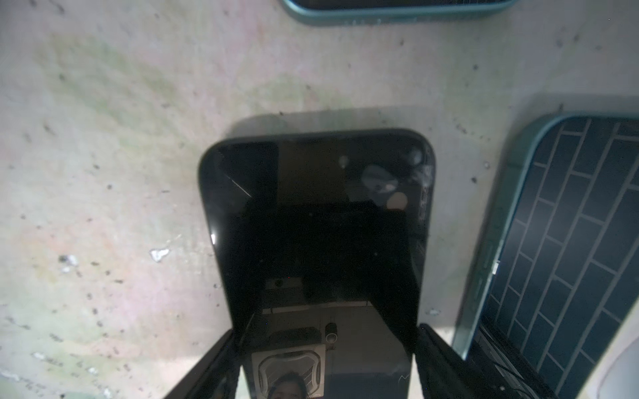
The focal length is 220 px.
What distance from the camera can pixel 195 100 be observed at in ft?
0.220

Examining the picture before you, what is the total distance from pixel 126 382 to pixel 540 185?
18.7cm

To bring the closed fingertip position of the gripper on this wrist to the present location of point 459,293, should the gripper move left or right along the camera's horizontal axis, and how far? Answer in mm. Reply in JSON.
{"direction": "right", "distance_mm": 60}

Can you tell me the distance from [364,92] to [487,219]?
66mm

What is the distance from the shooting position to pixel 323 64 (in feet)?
0.219

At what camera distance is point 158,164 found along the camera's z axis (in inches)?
2.83

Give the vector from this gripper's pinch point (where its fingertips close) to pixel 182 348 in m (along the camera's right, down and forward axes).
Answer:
(-0.060, 0.006, 0.002)

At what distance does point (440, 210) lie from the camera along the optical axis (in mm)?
85

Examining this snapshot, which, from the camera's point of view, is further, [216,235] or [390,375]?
[390,375]

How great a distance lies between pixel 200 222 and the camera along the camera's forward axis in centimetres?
7.9

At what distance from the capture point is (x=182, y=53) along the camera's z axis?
63mm

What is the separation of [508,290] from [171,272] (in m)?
0.138

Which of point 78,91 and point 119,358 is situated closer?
point 78,91

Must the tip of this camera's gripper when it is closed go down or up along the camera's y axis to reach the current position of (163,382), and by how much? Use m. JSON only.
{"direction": "down", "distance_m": 0.023}

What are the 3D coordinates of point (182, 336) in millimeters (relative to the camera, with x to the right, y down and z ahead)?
(-60, 50, 94)

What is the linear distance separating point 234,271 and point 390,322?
59mm

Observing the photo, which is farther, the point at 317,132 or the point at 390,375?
the point at 390,375

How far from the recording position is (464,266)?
0.095 m

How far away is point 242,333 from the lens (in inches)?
3.26

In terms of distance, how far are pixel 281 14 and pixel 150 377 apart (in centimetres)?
14.2

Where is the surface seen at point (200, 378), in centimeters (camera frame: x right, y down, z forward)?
(-3.7, 4.8, 6.7)

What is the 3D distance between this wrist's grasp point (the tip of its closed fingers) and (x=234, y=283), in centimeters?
4.4

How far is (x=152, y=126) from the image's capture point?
68mm

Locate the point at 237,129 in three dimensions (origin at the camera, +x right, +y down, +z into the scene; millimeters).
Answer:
(-28, -23, 70)
